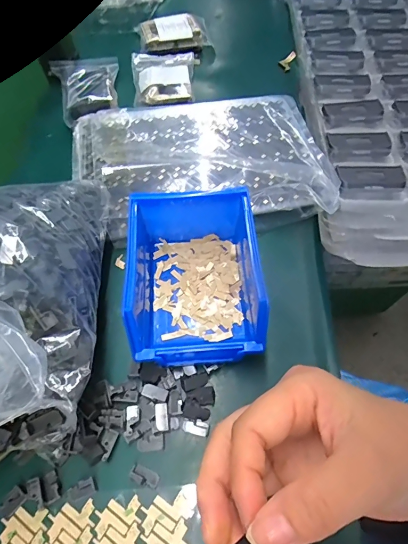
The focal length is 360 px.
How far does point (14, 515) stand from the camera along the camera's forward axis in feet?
0.854

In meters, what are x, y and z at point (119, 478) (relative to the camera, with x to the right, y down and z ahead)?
(-0.064, 0.158, 0.272)

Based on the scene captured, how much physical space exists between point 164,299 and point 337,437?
21.4cm

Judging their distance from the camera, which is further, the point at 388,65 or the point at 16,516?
the point at 388,65

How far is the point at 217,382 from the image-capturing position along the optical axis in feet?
0.997

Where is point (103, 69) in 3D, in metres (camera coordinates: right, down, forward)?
(-0.136, -0.272, 0.479)

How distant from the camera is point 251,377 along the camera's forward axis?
12.23 inches

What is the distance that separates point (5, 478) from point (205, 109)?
438mm

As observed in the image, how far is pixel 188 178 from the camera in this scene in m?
0.398

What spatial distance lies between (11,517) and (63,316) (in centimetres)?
15.4

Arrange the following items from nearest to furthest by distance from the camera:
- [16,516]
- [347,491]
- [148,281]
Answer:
[347,491], [16,516], [148,281]

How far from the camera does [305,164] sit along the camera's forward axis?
40.4 cm

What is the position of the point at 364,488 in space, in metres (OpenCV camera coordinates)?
(0.058, 0.079, 0.130)

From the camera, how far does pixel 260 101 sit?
0.464 metres

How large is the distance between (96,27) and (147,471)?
0.669 metres

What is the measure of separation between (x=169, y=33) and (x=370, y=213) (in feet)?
1.317

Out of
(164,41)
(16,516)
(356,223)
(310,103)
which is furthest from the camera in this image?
(164,41)

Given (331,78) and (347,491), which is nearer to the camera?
(347,491)

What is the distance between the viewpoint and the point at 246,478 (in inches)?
5.68

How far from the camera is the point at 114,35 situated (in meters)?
0.603

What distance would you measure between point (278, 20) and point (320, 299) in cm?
53.3

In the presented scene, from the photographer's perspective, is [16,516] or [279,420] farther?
[16,516]

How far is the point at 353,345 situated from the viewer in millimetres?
1118
